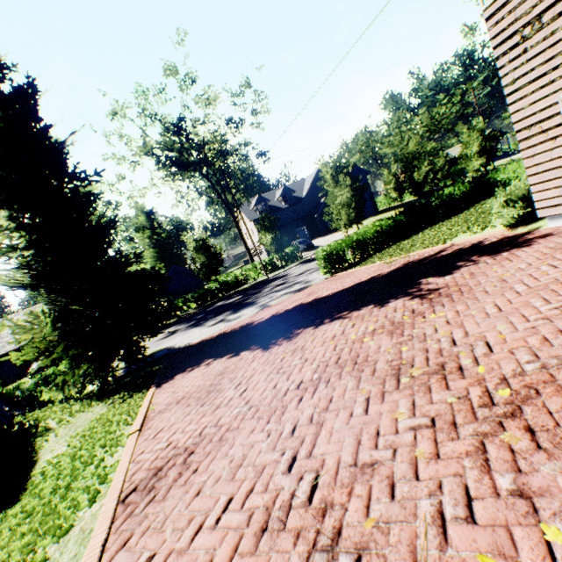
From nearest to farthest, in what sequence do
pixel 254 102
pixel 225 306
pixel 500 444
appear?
1. pixel 500 444
2. pixel 225 306
3. pixel 254 102

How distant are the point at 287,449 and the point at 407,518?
4.58 feet

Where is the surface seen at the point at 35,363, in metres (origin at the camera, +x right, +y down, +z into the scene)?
(-22.22, 7.51, 25.44)

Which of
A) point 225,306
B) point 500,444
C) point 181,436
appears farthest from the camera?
point 225,306

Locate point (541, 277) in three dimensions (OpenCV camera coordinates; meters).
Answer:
(4.01, -0.06, 4.33)

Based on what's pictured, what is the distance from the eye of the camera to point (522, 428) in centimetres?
214

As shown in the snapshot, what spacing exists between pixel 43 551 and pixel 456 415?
14.5 ft

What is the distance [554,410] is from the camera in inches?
85.5

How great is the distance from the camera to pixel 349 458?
255 cm

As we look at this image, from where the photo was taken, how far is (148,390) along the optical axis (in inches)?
324

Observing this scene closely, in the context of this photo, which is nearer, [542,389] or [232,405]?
[542,389]

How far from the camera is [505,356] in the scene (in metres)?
2.98

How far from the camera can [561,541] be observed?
4.82 feet

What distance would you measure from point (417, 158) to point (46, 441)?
87.5ft

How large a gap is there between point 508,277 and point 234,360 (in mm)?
5955

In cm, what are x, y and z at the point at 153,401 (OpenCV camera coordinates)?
(-307, 290, 675)

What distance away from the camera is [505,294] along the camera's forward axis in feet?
14.0

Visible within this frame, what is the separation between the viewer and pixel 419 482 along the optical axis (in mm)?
2074

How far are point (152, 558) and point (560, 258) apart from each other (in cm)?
676

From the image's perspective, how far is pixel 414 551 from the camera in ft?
5.54

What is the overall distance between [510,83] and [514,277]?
4.25 m

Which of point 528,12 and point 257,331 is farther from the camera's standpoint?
point 257,331

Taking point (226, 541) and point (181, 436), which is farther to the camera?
point (181, 436)
